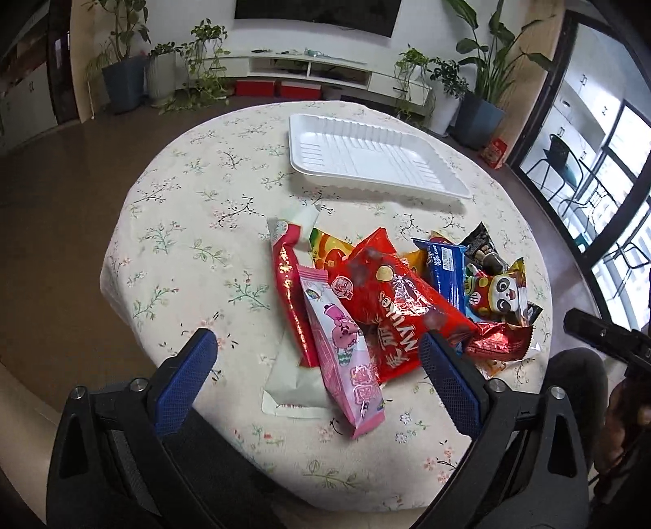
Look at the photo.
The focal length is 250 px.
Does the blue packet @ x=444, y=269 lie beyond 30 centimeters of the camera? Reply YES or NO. NO
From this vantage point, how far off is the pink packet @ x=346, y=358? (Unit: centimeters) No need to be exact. 15 centimeters
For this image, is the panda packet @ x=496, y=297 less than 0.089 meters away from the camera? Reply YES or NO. NO
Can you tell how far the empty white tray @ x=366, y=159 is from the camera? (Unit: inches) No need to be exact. 14 inches
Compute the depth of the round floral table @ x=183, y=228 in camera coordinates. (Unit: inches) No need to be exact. 9 inches
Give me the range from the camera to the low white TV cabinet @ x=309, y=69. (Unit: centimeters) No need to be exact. 154 centimeters
